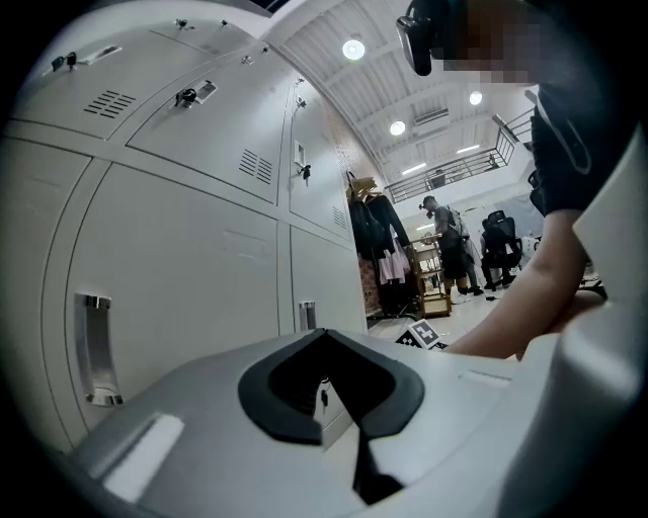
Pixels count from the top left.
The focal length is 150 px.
Looking at this photo, what's the depth of the point at (x=436, y=322)? A rough figure will do. Reply in plain English.
Roughly 138cm.
What's the distance from my viewpoint to the point at (x=249, y=287)? A rough figure will do. Reply in plain English.
About 21cm from the camera.
What depth would a depth sensor at the camera report for the point at (x=313, y=208)? A rough figure will do. Reply in plain English.
The point at (x=313, y=208) sits about 40cm away.
Which of the point at (x=288, y=152) and the point at (x=259, y=270) is the camera farther from? Reply in plain English.
Looks like the point at (x=288, y=152).
The point at (x=345, y=161) vs the point at (x=258, y=317): is the first one farther from the camera? True or false?
true
